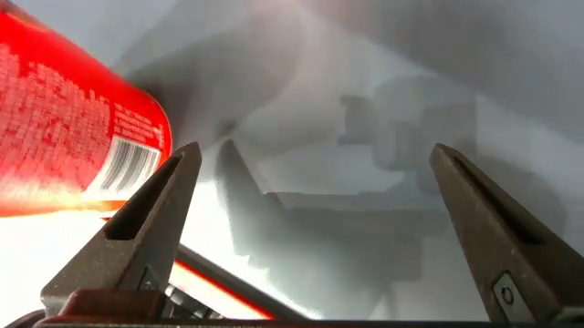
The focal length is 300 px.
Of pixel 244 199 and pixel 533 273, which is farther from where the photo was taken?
pixel 244 199

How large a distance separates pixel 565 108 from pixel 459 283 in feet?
0.327

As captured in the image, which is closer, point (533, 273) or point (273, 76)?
point (533, 273)

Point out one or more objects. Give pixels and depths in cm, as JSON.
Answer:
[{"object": "can", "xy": [74, 137], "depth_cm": 9.2}]

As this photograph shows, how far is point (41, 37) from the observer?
8.4cm

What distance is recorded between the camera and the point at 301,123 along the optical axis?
0.482ft

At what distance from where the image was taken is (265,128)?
0.148 m

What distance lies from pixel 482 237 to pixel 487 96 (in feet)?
0.291

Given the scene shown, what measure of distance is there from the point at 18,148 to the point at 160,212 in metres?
0.038

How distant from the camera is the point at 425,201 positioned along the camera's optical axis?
5.50 inches

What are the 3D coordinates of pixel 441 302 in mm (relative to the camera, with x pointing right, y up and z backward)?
(69, -64, -137)

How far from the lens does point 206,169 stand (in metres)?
0.153

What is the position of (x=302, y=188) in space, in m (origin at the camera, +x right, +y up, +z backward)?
(0.005, -0.012, -0.147)

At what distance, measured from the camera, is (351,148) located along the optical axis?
14.4cm

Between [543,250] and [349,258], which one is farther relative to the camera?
[349,258]

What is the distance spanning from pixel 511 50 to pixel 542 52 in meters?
0.015

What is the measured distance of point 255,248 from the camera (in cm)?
15.0

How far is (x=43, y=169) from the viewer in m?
0.085
